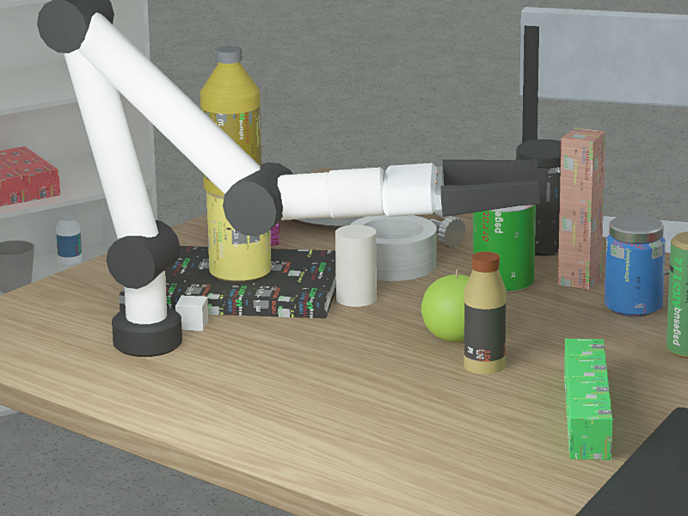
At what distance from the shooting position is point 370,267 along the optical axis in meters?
2.579

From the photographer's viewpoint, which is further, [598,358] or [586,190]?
[586,190]

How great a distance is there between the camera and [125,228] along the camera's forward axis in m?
2.421

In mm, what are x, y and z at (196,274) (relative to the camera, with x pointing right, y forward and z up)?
(-177, 2634, -20)

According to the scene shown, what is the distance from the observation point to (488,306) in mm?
2373

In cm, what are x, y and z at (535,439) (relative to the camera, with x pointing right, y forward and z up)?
(19.5, 224.6, -18.6)

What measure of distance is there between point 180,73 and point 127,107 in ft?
7.410

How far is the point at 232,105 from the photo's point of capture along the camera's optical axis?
8.294 feet

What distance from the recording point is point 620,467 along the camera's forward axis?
2.158 m

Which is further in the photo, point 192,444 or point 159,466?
point 159,466

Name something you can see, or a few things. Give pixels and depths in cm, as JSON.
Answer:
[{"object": "cube", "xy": [193, 312], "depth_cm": 251.8}, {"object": "bottle", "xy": [485, 316], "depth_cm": 237.6}]

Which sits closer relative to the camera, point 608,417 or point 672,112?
point 608,417

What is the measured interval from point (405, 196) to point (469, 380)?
10.80 inches

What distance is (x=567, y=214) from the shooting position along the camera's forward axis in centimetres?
260.7

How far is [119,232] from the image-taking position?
242.7cm

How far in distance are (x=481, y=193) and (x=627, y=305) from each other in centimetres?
40.7

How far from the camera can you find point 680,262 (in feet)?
7.860

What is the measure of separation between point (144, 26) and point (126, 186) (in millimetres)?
1920
